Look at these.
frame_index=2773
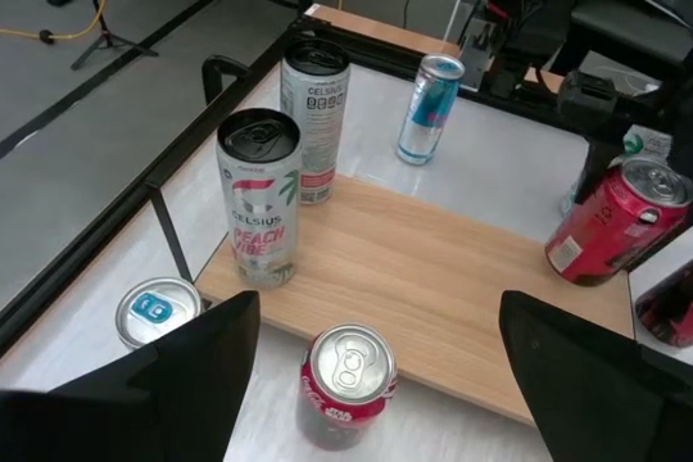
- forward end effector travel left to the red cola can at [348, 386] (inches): 4.5
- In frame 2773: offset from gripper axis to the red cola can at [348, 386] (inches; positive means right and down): [-0.2, +4.8]
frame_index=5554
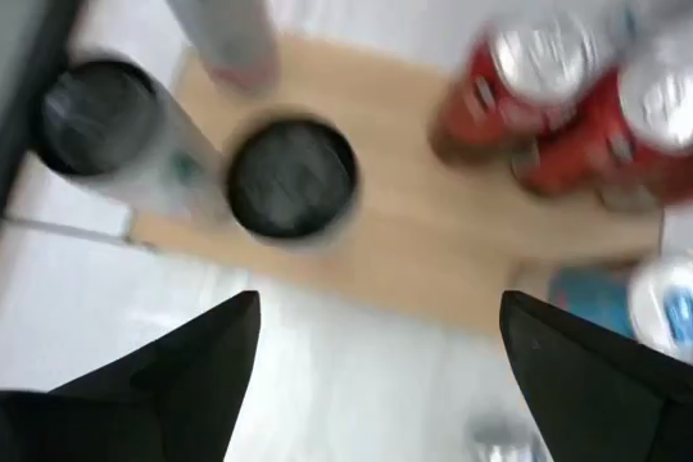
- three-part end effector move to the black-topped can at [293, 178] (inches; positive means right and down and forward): [-1.1, -0.7, +2.9]
